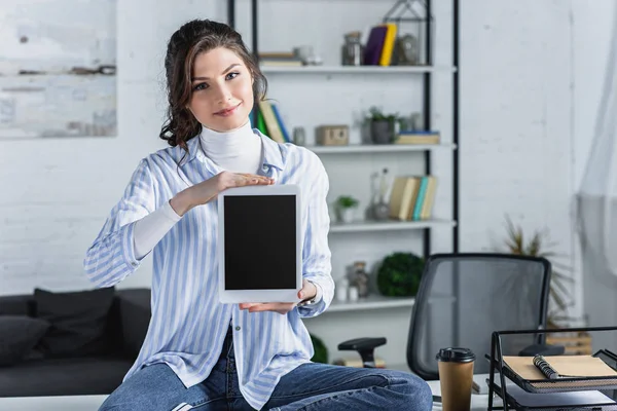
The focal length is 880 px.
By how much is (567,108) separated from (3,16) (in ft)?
9.67

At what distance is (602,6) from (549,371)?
11.6 ft

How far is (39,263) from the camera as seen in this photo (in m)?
4.19

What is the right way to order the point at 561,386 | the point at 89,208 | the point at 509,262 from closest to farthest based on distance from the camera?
the point at 561,386, the point at 509,262, the point at 89,208

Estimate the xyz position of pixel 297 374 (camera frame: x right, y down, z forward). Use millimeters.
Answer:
(-23, 356, 1845)

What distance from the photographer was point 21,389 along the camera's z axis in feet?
11.3

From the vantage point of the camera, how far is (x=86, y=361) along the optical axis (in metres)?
3.77

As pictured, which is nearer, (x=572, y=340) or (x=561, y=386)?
(x=561, y=386)

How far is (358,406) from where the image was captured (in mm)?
1651

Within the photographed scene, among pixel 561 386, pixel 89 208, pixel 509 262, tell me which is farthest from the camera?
pixel 89 208

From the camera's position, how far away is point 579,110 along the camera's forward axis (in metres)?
4.82

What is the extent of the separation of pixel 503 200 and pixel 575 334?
0.80m

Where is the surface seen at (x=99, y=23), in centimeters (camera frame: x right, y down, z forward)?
(-100, -87, 418)

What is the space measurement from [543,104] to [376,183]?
1051 millimetres

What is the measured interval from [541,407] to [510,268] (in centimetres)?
132

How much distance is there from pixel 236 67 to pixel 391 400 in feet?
2.56

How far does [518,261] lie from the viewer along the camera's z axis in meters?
2.92

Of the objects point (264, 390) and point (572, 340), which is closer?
point (264, 390)

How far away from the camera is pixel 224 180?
170 centimetres

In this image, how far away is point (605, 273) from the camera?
4695 millimetres

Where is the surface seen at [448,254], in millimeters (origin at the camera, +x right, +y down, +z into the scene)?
(472, 164, 2951)

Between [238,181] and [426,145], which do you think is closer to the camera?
[238,181]

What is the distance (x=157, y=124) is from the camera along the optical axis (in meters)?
4.29
